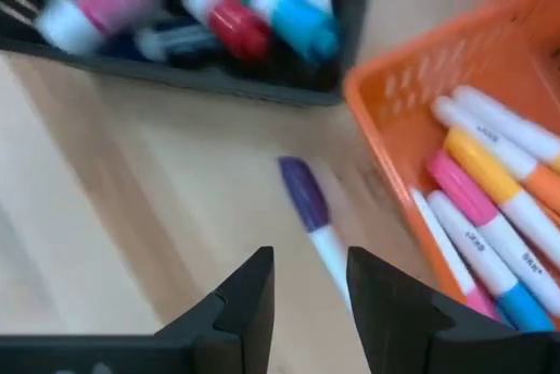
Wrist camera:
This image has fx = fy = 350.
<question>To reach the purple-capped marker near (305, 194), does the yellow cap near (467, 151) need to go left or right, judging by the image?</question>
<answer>Left.</answer>
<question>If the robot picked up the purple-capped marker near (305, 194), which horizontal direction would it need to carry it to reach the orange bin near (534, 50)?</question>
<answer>Right.</answer>
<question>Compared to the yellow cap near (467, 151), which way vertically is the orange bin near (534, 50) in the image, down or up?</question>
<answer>Up.</answer>
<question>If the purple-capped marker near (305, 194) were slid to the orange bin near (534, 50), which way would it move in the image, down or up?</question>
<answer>Up.</answer>
